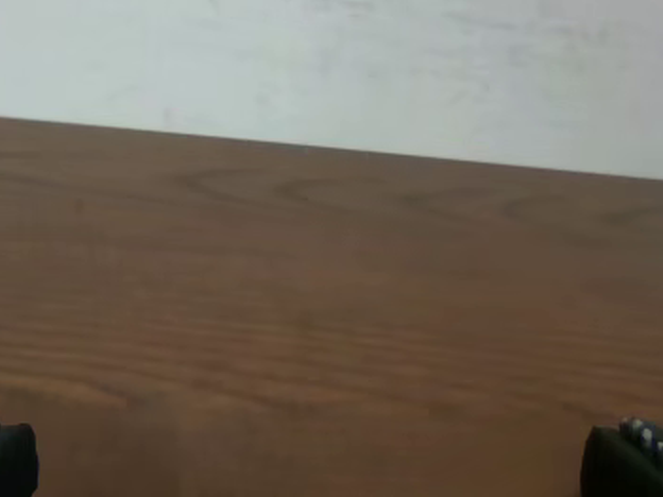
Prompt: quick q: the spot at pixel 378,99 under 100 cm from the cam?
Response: yes

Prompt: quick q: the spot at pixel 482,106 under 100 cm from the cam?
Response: yes

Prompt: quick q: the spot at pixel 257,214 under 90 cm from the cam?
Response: yes

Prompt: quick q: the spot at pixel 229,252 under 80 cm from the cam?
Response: yes

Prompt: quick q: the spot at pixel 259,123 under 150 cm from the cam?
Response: yes

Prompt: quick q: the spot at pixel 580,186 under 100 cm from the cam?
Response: yes

